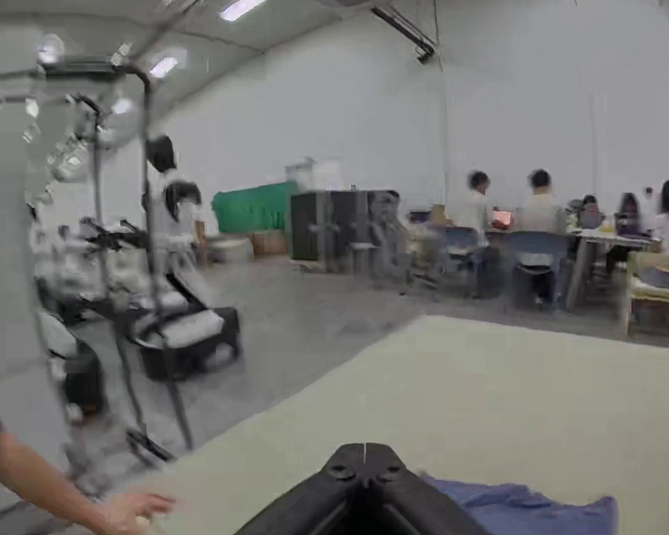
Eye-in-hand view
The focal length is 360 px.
Quick one: depth of the surface at (94, 480)? Reply in plain English. Judging by eye, the surface at (94, 480) is 1.16 m from the camera.
Less than 6.6 m from the camera: is that where the surface at (231, 146) is? nope
Report the depth value at the surface at (546, 96). Reply in plain English. The surface at (546, 96) has a depth from the camera of 4.69 m.
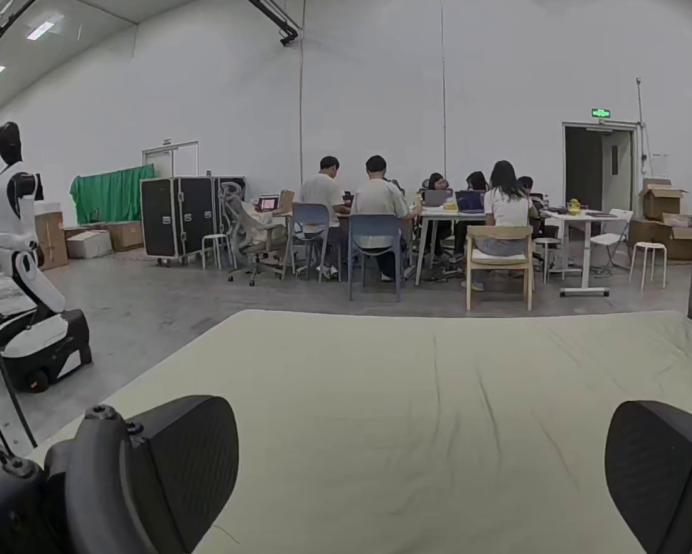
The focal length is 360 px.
Quick one: depth of the surface at (623, 93)? Reply in plain English. Judging by eye, the surface at (623, 93) is 4.34 m from the camera.
Less than 3 m from the camera: is that where the surface at (521, 115) is? nope
Report the depth value at the surface at (166, 195). Reply in plain English. The surface at (166, 195) has a depth from the camera of 4.76 m.
